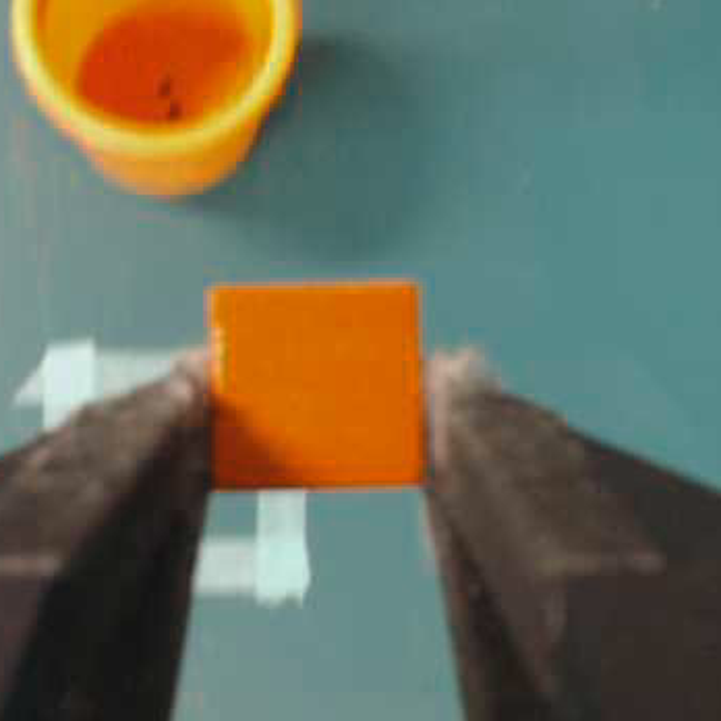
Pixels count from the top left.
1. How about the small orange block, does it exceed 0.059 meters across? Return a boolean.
False
